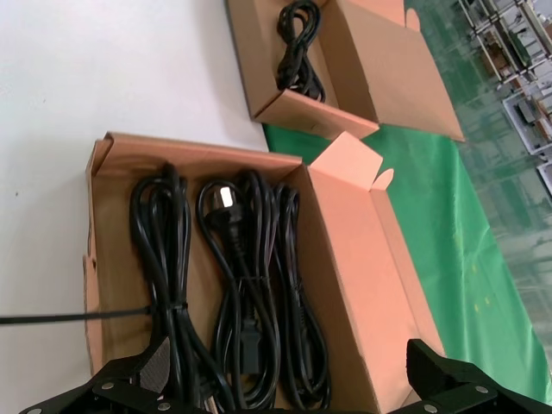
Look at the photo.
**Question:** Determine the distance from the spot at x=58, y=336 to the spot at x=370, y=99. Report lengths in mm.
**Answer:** 429 millimetres

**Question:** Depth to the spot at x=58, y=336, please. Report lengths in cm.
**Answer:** 19.9 centimetres

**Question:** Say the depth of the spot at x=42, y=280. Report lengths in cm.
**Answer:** 20.3 centimetres

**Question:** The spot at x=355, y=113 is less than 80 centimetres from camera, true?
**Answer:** Yes

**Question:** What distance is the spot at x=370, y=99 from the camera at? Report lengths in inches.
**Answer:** 18.0 inches

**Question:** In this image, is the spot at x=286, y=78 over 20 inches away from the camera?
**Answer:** No

